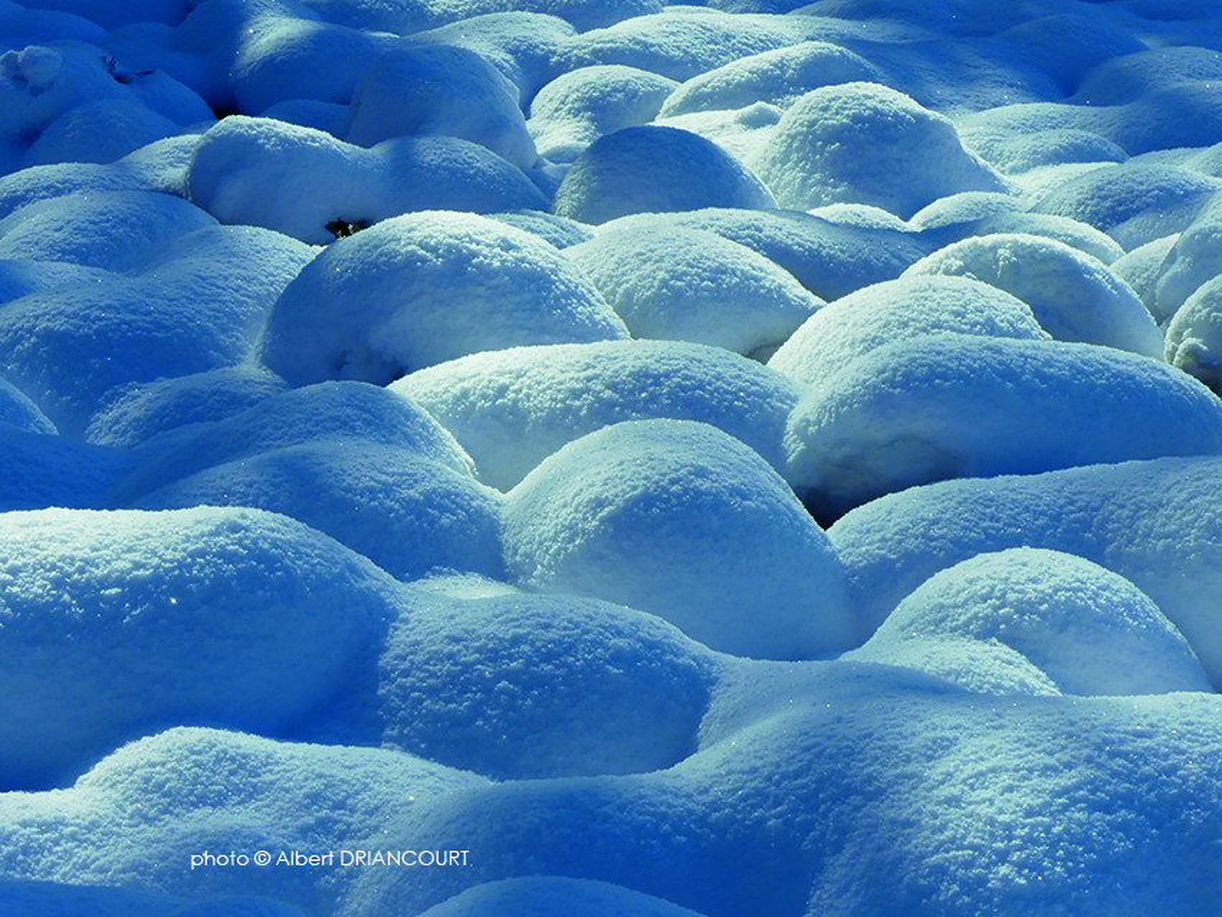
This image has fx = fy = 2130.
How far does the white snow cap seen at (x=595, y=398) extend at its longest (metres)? 0.57 metres
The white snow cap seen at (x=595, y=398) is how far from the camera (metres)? 2.95 metres
